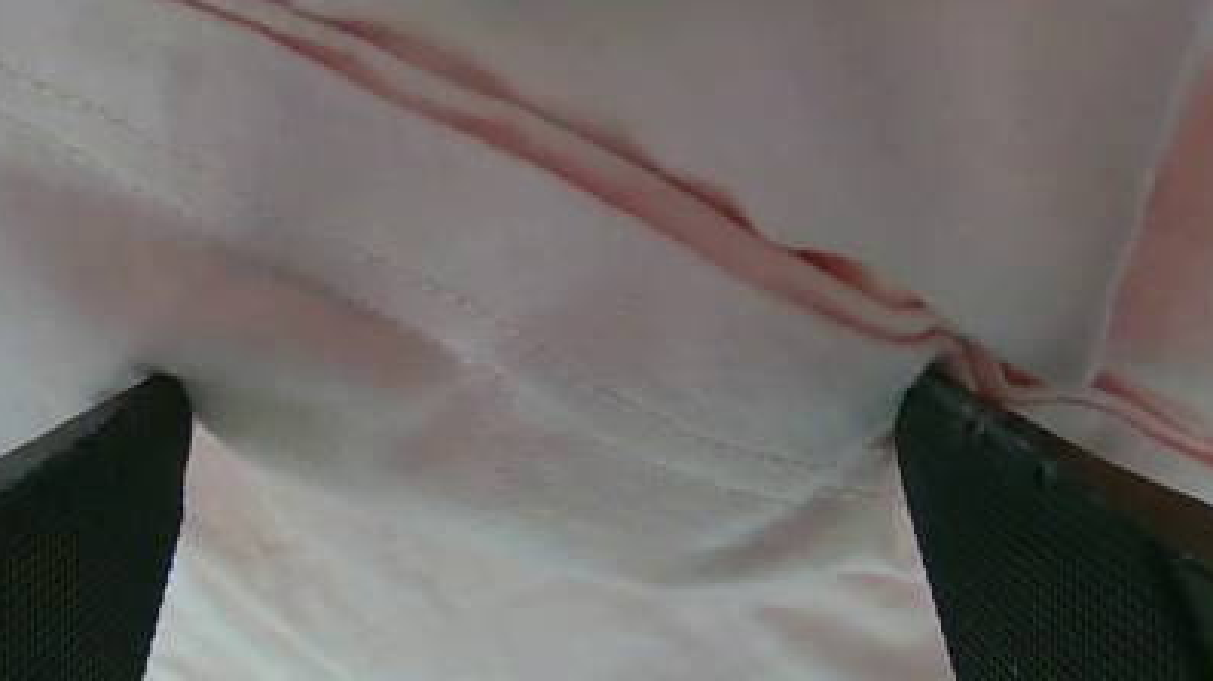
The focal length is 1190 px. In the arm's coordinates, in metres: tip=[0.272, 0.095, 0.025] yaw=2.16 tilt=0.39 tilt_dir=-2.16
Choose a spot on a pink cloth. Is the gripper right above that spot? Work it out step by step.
Pink cloth: at (508, 297)
Where the gripper would land: (546, 422)
Error right in the image ≈ -0.004 m
Error up in the image ≈ 0.019 m
Image right, in the arm's axes = (cos(yaw), sin(yaw)) = (cos(2.16), sin(2.16)) = (-0.556, 0.831)
Image up, in the arm's axes = (-sin(yaw), cos(yaw)) = (-0.831, -0.556)
Move = error right × image right + error up × image up = -0.004 × (-0.556, 0.831) + 0.019 × (-0.831, -0.556) = (-0.014, -0.014) m
New position = tip + move = (0.272, 0.095) + (-0.014, -0.014) = (0.258, 0.081) m
Length of the move = √((-0.014)² + (-0.014)²) = 0.01980 m
Lined up (within 0.02 m)? 0.01980 < 0.02, so yes
